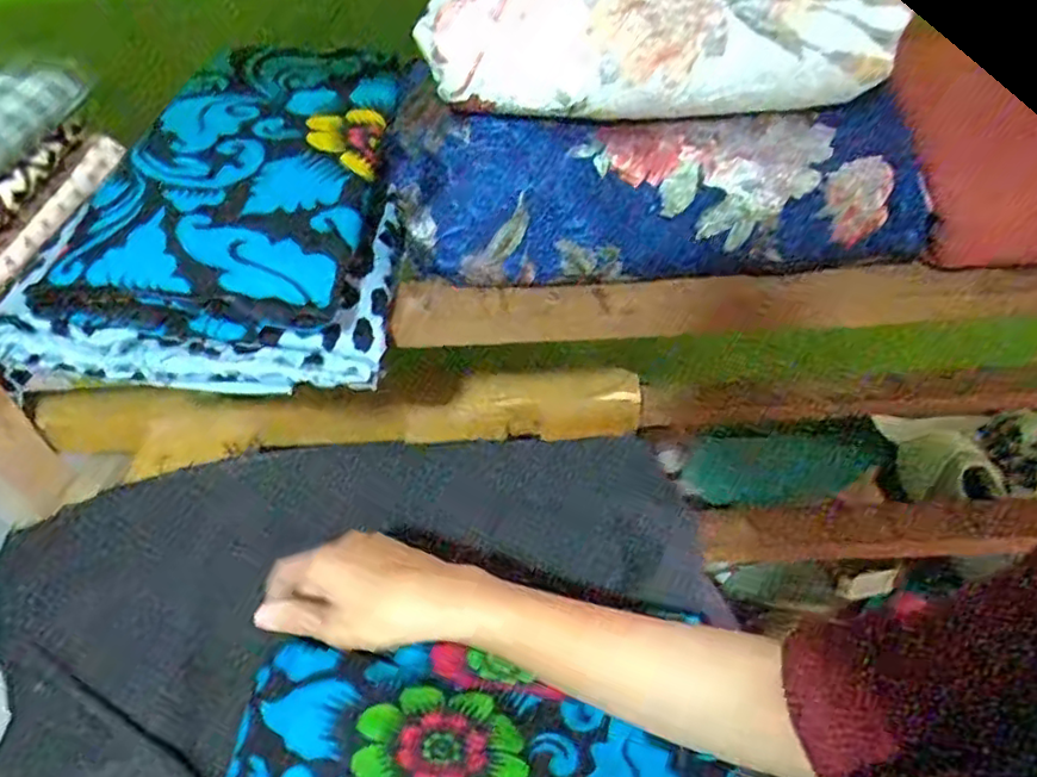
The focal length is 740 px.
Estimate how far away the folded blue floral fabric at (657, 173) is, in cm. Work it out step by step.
Opposite edges: (384, 173), (927, 197)
Physical size ≈ 30.7 cm
Size in pixels = √((927 - 384)² + (197 - 173)²) = 544 px
Depth = focal length × physical size / size in pixels = 740 × 30.7 / 544 = 41.8 cm
